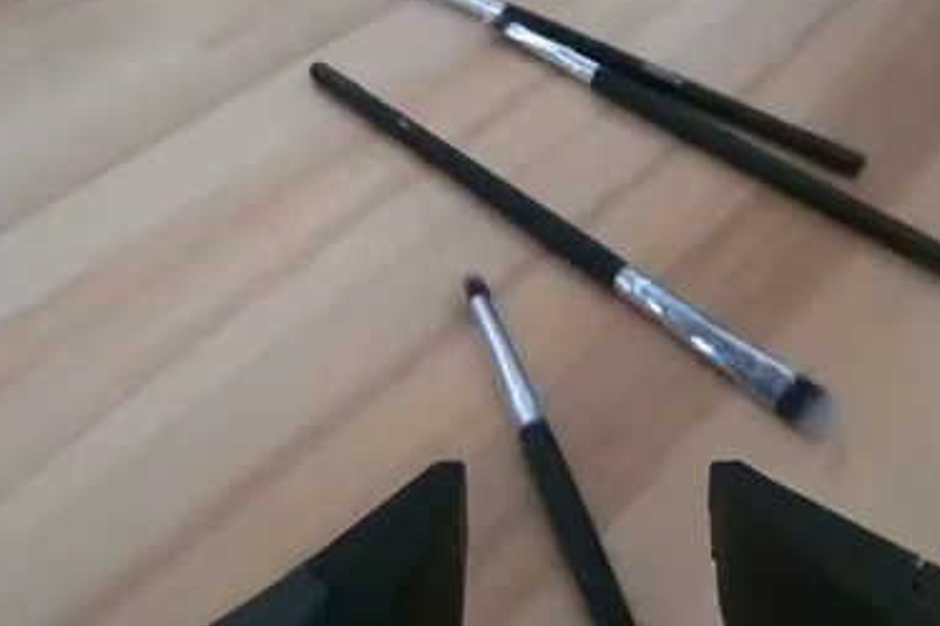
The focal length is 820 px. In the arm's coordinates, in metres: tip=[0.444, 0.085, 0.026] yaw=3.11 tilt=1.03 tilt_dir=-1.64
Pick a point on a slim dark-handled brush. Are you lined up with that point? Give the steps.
Slim dark-handled brush: at (549, 494)
Going straight down, the gripper lands at: (567, 597)
Offset right in the picture ≈ -0.003 m
Offset up in the picture ≈ 0.017 m
Picture right, in the arm's axes = (cos(yaw), sin(yaw)) = (cos(3.11), sin(3.11)) = (-1.000, 0.032)
Picture up, in the arm's axes = (-sin(yaw), cos(yaw)) = (-0.032, -1.000)
Move = offset right · picture right + offset up · picture up = -0.003 · (-1.000, 0.032) + 0.017 · (-0.032, -1.000) = (0.002, -0.017) m
Goal = tip + move = (0.444, 0.085) + (0.002, -0.017) = (0.446, 0.068) m
Length of the move = √(0.002² + (-0.017)²) = 0.017 m
Lined up (within 0.02 m)? 0.017 < 0.02, so yes
